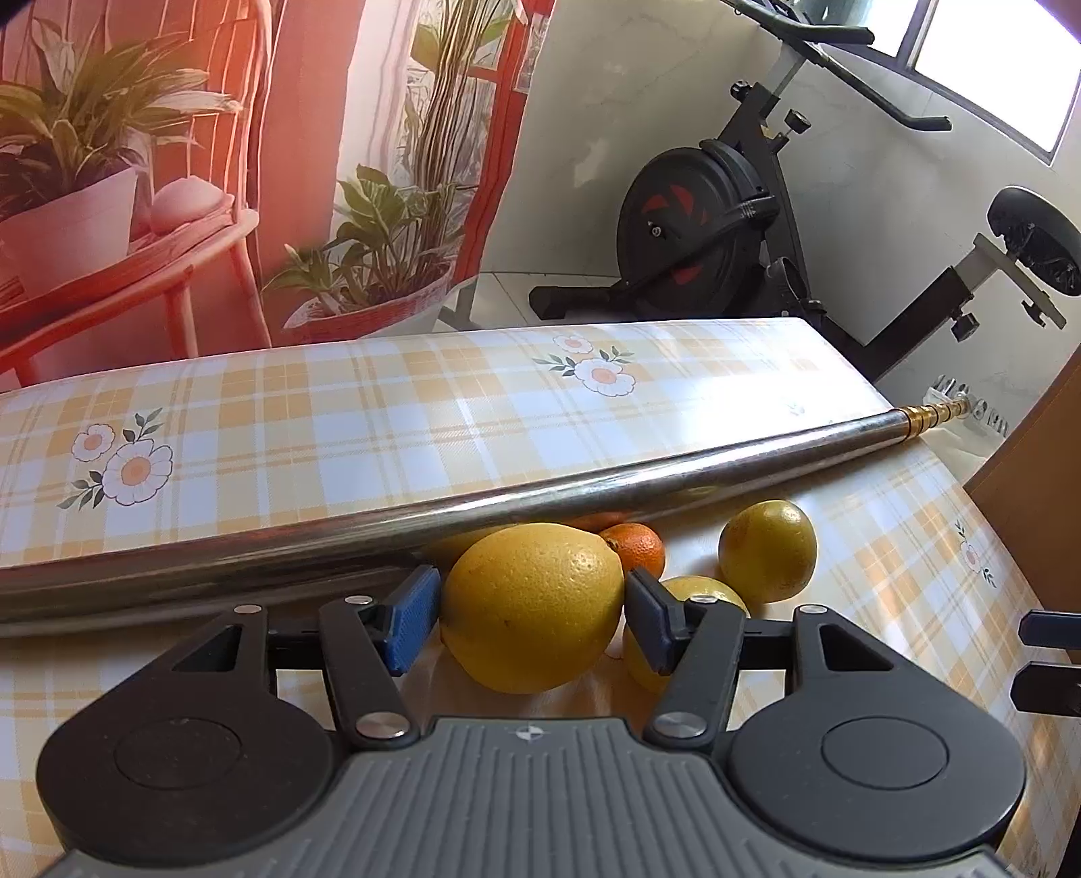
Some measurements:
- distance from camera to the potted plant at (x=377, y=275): 0.676 metres
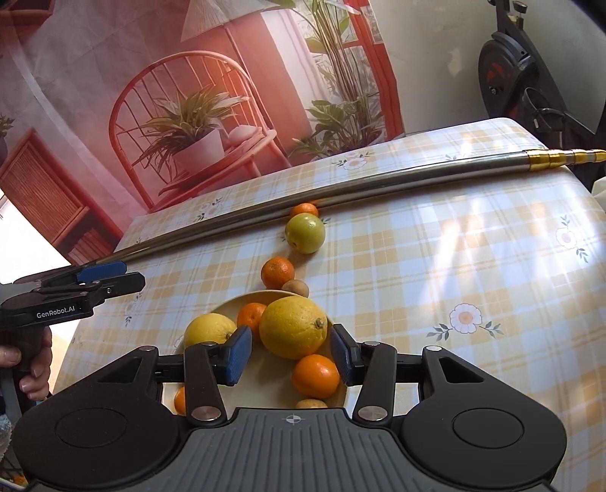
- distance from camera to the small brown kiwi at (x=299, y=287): 0.287 metres
